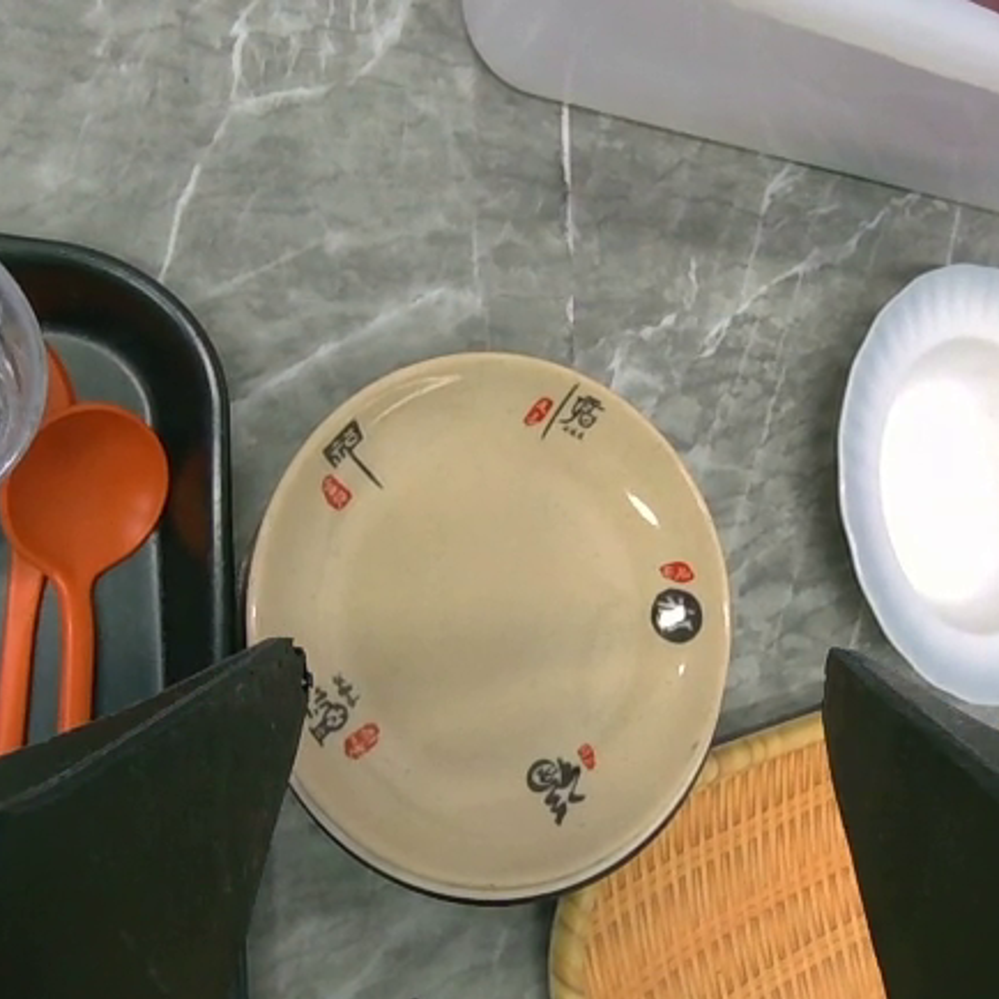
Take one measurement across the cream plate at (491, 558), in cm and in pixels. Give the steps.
Physical span ~ 15.5 cm
Edge pixels: (417, 364), (572, 887)
Span in pixels = sqrt((572 - 417)**2 + (887 - 364)**2) = 545 px
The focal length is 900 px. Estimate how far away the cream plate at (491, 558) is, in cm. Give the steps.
Depth = focal length * physical span / span in pixels = 900 * 15.5 / 545 = 25.6 cm
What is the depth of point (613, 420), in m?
0.286
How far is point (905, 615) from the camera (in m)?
0.346
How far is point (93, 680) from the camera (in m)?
0.229
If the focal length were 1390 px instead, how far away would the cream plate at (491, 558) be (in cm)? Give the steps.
Depth = focal length * physical span / span in pixels = 1390 * 15.5 / 545 = 39.5 cm
